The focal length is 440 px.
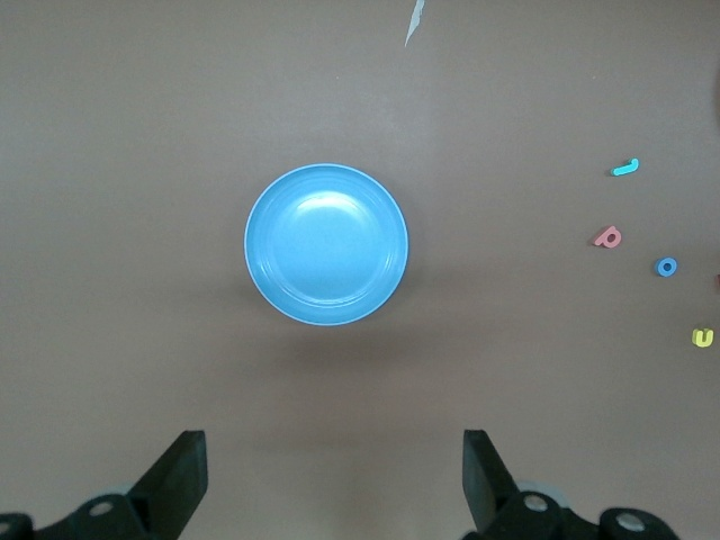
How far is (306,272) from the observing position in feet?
1.803

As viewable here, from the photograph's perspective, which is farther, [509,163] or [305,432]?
[305,432]

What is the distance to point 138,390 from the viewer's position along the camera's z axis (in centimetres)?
57.9

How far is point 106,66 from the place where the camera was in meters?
0.502

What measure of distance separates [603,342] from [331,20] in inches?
21.21

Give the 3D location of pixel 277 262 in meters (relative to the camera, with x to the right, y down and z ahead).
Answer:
(-0.107, -0.015, 0.543)

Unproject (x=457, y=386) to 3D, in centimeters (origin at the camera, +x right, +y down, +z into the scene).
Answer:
(12.8, 15.2, 59.4)

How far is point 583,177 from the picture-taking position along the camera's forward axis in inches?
21.52

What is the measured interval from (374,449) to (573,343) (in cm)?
30.9

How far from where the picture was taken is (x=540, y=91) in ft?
1.722

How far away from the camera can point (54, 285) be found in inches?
21.56

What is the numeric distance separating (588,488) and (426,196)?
489 mm

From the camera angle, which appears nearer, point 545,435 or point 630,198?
point 630,198

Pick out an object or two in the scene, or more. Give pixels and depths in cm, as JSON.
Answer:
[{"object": "blue plate", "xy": [327, 243], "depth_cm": 54.4}]

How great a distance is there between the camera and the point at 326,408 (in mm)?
593

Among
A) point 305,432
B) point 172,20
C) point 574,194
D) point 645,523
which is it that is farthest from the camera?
point 305,432

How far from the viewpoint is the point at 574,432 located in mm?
614

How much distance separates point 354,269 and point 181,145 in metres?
0.257
